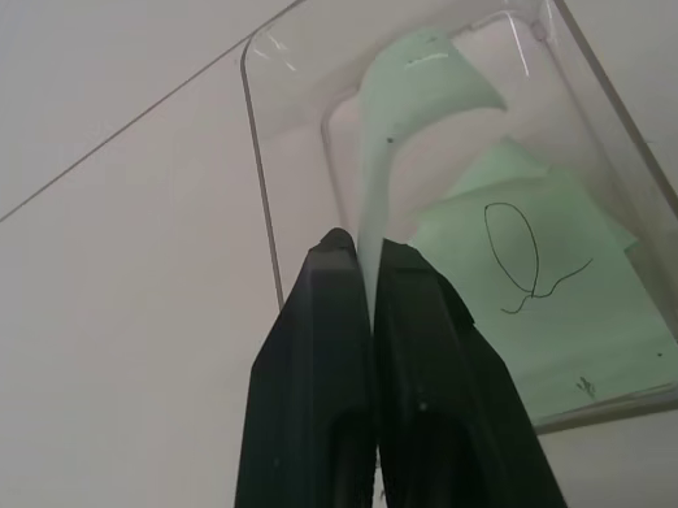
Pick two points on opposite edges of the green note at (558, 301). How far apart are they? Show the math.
True size ≈ 7.6 cm
Endpoints: (479, 187), (623, 394)
Apparent size = √((623 − 479)² + (394 − 187)²) = 252 px
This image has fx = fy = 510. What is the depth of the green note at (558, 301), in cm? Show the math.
Distance = focal length × true size / apparent size = 510 × 7.6 / 252 = 15.4 cm
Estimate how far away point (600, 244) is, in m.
0.154
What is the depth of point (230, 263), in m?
0.262
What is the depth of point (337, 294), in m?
0.070
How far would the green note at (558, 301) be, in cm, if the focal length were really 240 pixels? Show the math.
Distance = focal length × true size / apparent size = 240 × 7.6 / 252 = 7.2 cm
